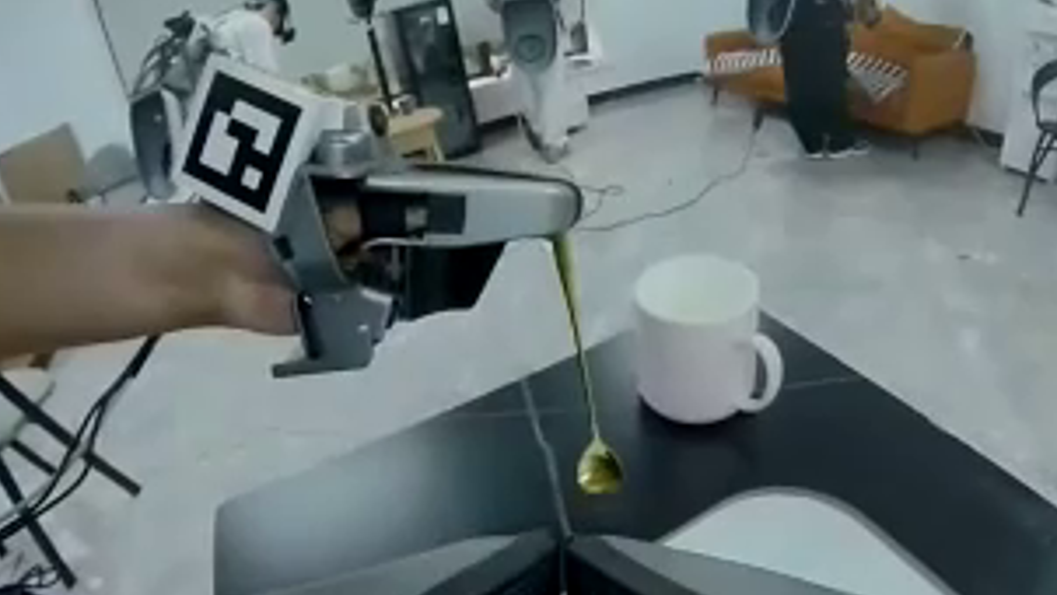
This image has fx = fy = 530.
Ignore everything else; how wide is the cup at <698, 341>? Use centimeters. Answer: Roughly 8.0 cm
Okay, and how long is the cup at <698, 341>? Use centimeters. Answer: Roughly 11.5 cm
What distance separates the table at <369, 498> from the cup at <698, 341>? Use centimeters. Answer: Roughly 24.5 cm
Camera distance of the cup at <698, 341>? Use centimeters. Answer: Roughly 31.7 cm
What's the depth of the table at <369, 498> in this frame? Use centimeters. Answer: Roughly 33.7 cm
